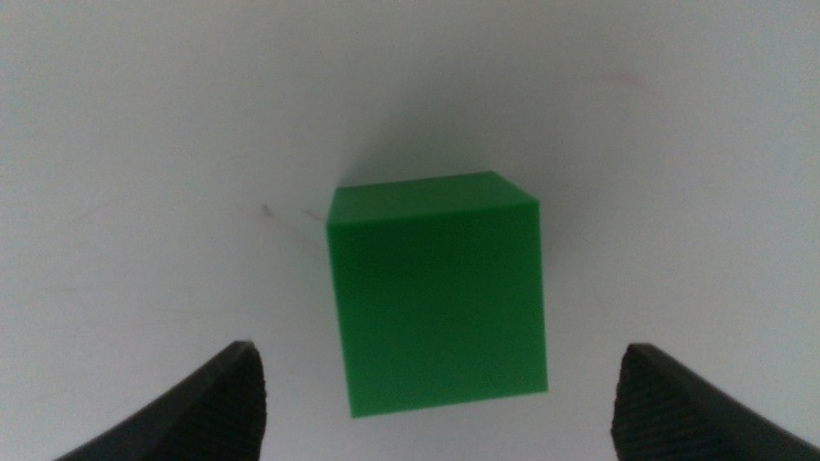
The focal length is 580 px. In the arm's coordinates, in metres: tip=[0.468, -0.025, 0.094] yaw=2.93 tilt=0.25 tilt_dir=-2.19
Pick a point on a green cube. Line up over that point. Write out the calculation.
Green cube: pixel (433, 238)
Where the gripper would land: (427, 362)
Gap right in the picture ≈ 0.001 m
Gap up in the picture ≈ 0.030 m
Picture right, in the arm's axes = (cos(yaw), sin(yaw)) = (cos(2.93), sin(2.93)) = (-0.978, 0.210)
Picture up, in the arm's axes = (-sin(yaw), cos(yaw)) = (-0.210, -0.978)
Move = gap right × picture right + gap up × picture up = 0.001 × (-0.978, 0.210) + 0.030 × (-0.210, -0.978) = (-0.007, -0.029) m
Goal = tip + move = (0.468, -0.025) + (-0.007, -0.029) = (0.461, -0.054) m
Distance to move = √((-0.007)² + (-0.029)²) = 0.030 m
Lined up to begin with (within 0.02 m)? 0.030 ≥ 0.02, so no
